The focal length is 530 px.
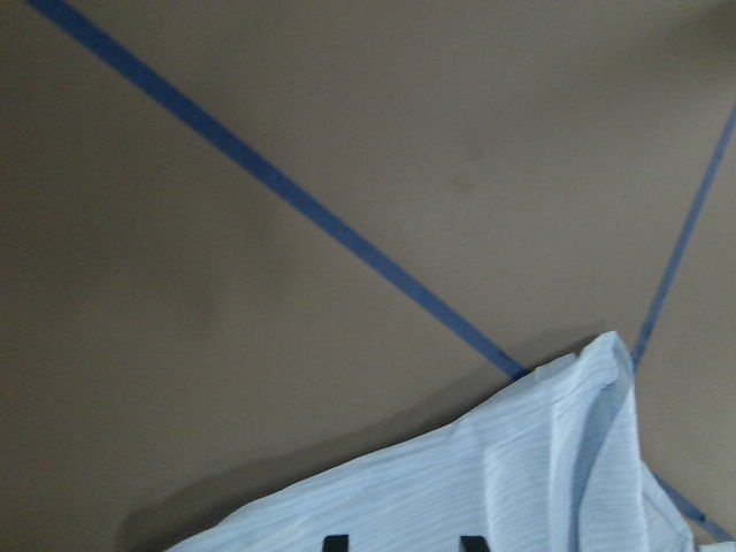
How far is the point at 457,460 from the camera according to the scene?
0.842 ft

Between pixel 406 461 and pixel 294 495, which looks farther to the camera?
pixel 406 461

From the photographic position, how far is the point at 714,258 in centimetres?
33.3

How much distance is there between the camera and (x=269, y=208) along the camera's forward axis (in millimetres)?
224

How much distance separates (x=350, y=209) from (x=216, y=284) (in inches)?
2.61

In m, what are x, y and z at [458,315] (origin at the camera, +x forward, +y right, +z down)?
(0.256, 0.043, 0.017)

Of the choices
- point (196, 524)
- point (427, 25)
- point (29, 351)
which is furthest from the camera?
point (427, 25)

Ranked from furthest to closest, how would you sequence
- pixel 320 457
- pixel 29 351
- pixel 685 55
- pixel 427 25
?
pixel 685 55
pixel 427 25
pixel 320 457
pixel 29 351

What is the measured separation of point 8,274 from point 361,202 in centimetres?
13.8

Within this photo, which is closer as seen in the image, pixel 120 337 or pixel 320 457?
pixel 120 337

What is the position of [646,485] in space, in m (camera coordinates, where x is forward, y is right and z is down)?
(0.309, 0.161, 0.120)

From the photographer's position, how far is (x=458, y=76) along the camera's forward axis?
0.261m

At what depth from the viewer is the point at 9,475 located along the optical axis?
0.611ft

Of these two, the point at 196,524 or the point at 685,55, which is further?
the point at 685,55

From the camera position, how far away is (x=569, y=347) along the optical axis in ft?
0.943

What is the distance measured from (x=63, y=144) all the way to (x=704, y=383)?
1.201 feet

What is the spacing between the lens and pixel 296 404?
0.228 meters

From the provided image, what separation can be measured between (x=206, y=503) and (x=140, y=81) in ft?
0.548

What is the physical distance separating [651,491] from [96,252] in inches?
12.53

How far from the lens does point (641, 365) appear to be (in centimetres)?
30.9

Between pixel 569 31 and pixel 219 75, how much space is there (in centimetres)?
19.2

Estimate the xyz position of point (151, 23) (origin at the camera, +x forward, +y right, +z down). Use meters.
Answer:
(0.207, -0.084, -0.099)

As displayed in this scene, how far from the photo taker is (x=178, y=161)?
0.688 ft
